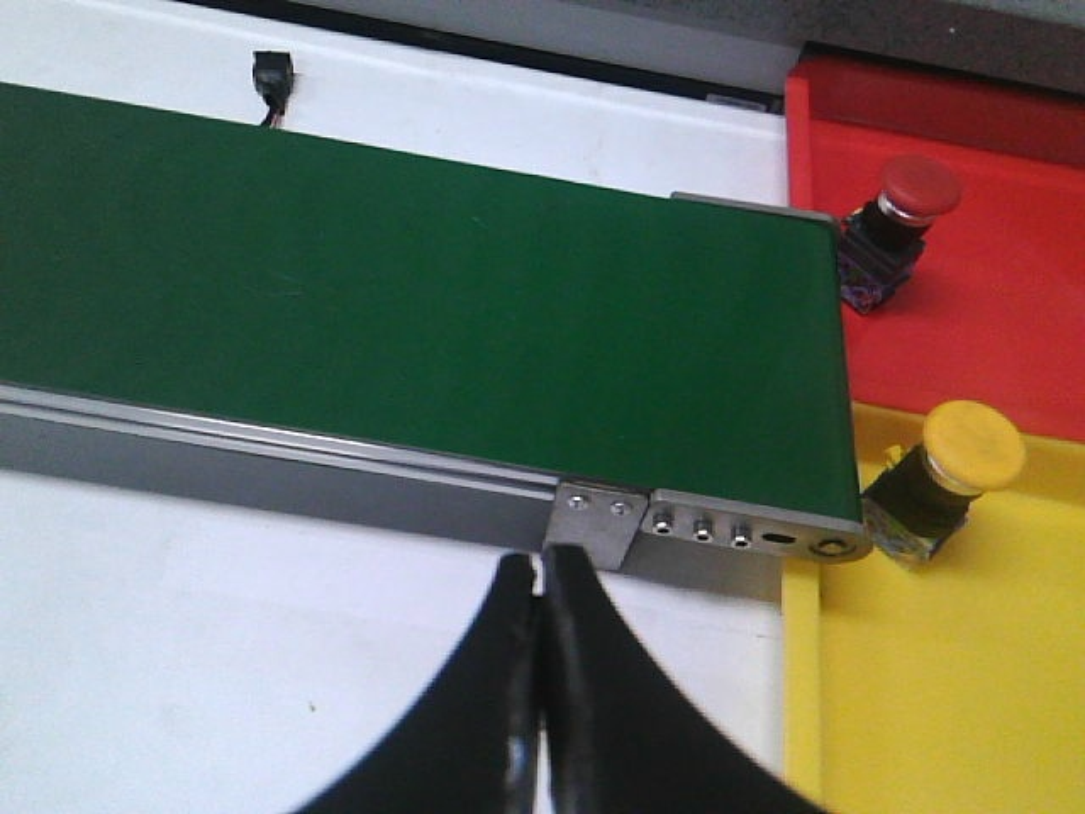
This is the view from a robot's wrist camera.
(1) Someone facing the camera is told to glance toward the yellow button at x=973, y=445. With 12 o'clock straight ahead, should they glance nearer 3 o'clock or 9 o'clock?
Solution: 9 o'clock.
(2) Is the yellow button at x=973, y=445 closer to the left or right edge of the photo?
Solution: Right.
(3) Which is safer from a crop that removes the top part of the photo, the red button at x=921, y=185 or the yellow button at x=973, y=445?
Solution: The yellow button.
